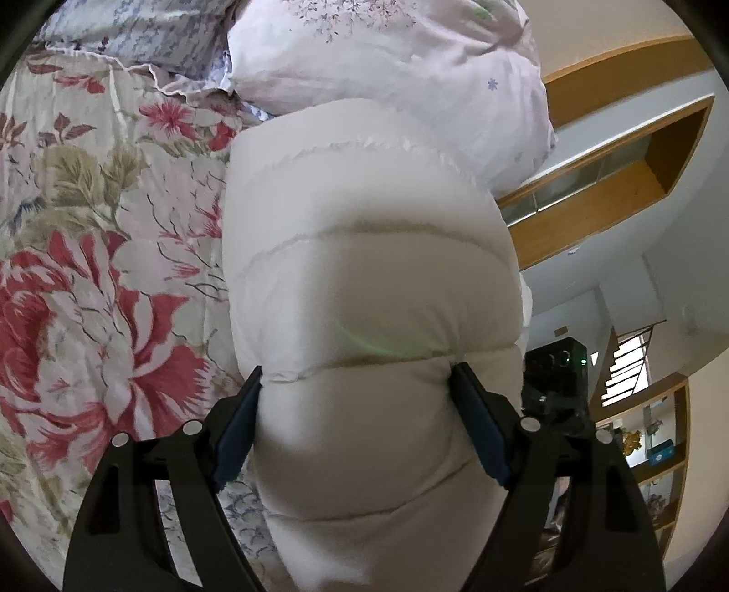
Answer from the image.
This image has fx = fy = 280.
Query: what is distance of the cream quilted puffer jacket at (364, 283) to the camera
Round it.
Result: 10 centimetres.
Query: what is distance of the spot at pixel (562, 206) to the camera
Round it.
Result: 136 centimetres.
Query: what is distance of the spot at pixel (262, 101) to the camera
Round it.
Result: 19 centimetres.
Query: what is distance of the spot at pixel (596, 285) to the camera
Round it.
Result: 216 centimetres.
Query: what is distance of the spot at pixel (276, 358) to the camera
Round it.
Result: 10 centimetres.
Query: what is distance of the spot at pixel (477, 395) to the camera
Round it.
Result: 9 centimetres.
